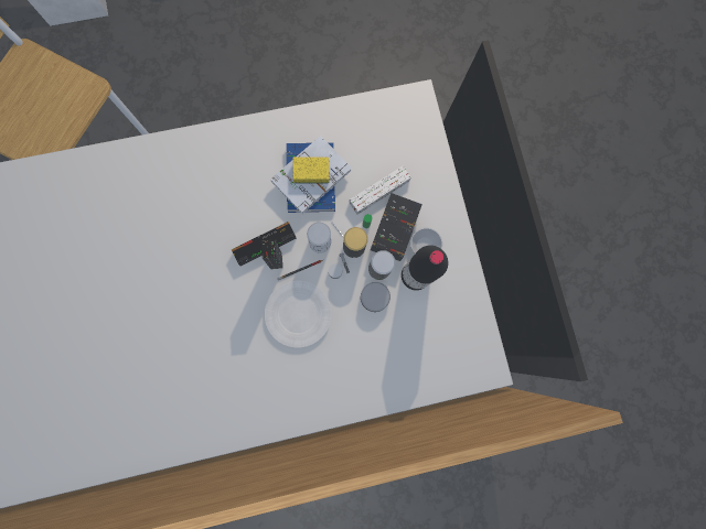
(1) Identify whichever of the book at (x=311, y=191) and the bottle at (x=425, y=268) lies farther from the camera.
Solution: The book
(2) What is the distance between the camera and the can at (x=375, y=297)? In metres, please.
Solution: Approximately 1.45 m
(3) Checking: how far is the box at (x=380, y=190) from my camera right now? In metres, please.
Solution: Approximately 1.50 m
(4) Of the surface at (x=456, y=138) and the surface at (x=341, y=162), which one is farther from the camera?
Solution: The surface at (x=456, y=138)
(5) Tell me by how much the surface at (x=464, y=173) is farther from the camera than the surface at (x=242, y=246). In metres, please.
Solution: Approximately 0.41 m
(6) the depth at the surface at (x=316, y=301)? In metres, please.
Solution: Approximately 1.47 m
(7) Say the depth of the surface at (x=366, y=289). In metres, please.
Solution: Approximately 1.45 m
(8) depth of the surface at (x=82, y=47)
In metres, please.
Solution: Approximately 2.46 m
